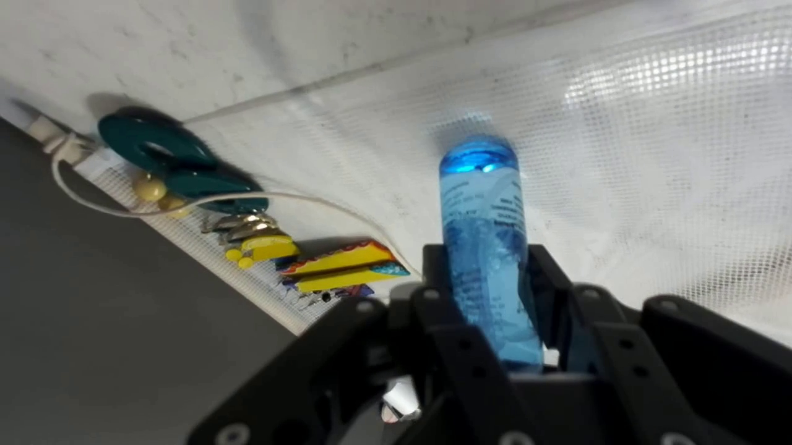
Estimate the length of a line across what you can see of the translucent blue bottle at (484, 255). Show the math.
Real span ~ 2.7 cm
Edge pixels: (447, 261), (527, 250)
Span in the image = sqrt((527 - 447)**2 + (261 - 250)**2) = 81 px
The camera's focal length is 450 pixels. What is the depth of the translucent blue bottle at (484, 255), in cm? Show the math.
Distance = focal length * real span / span in the image = 450 * 2.7 / 81 = 15.0 cm
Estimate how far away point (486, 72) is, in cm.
14.3
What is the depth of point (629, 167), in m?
0.16
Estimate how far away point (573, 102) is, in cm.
14.5
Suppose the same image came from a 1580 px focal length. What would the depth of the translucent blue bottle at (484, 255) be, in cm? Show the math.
Distance = focal length * real span / span in the image = 1580 * 2.7 / 81 = 52.7 cm
